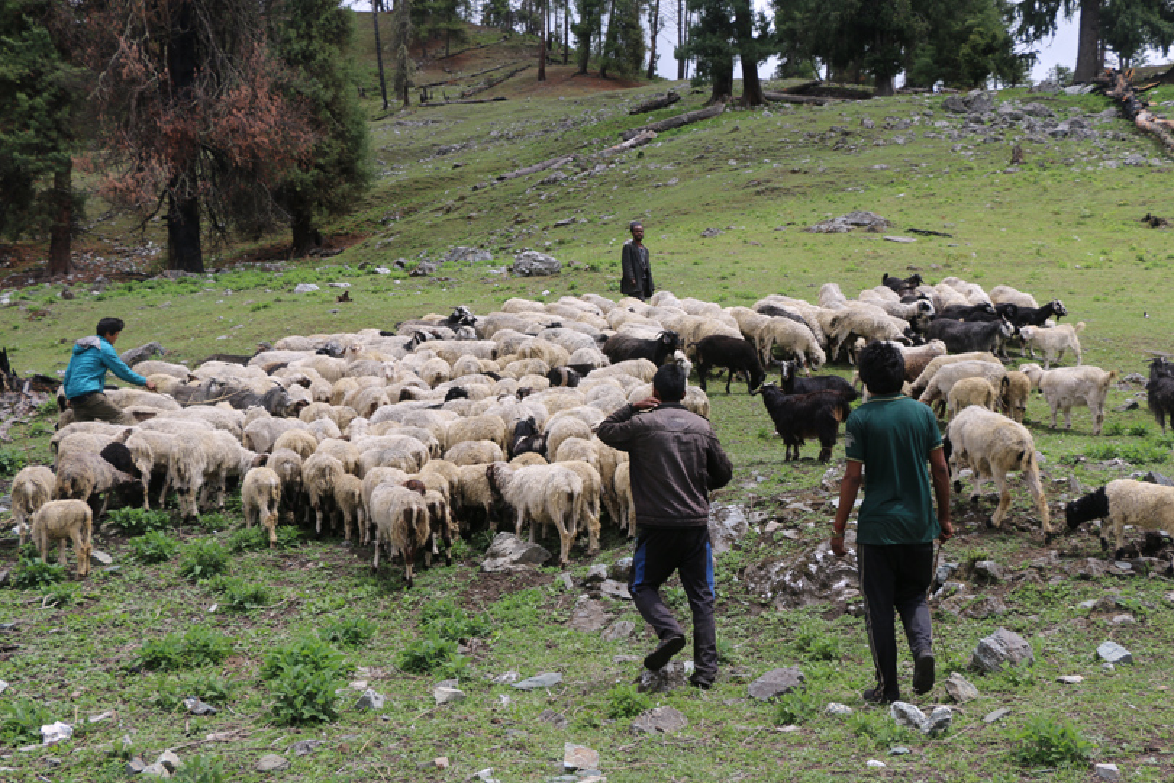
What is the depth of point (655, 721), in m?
5.160
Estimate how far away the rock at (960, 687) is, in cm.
498.4
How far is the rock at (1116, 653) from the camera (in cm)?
524.6
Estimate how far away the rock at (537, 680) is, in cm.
591.4
